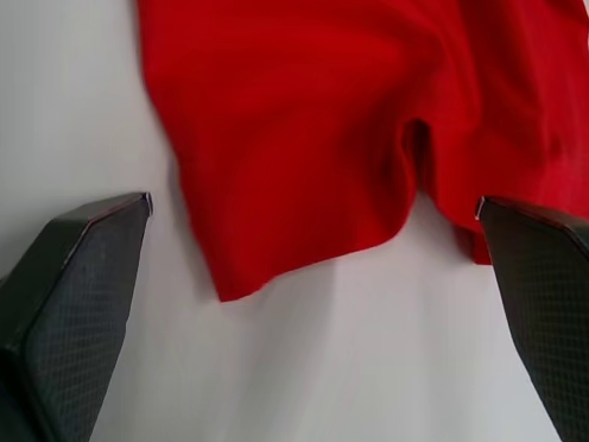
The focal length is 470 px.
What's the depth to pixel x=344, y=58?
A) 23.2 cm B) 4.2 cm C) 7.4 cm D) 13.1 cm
D)
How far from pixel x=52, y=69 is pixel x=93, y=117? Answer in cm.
1.1 cm.
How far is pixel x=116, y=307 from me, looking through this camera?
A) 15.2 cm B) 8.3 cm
B)
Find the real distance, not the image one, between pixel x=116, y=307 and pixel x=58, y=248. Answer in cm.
2.1 cm.
